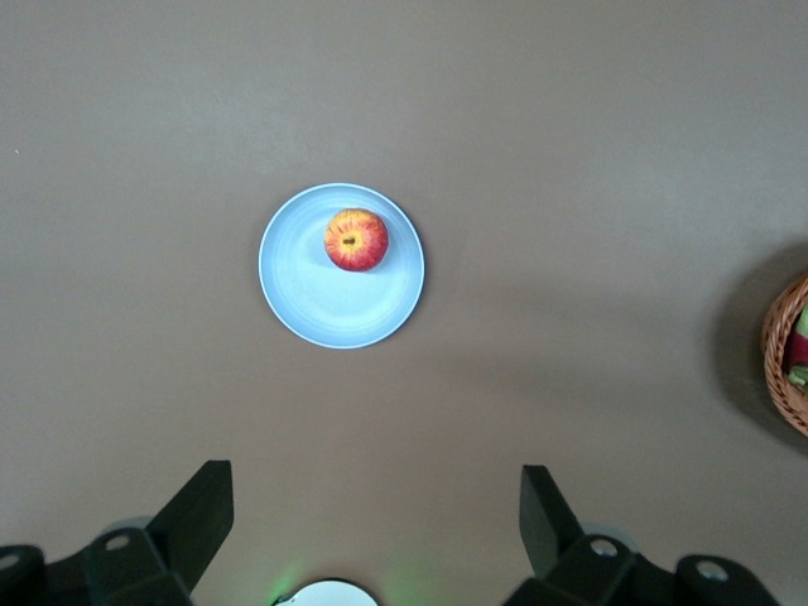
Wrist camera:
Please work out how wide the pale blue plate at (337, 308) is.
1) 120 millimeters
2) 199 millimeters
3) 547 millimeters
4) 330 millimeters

2) 199 millimeters

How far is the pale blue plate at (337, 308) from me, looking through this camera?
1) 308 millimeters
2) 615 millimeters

2) 615 millimeters

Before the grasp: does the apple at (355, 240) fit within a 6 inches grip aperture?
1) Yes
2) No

1) Yes

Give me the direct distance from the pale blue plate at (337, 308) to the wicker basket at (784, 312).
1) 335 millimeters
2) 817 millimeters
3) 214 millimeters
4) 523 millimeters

4) 523 millimeters

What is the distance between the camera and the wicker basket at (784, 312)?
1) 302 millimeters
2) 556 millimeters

2) 556 millimeters

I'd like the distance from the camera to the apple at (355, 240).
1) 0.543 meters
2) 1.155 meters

1) 0.543 meters

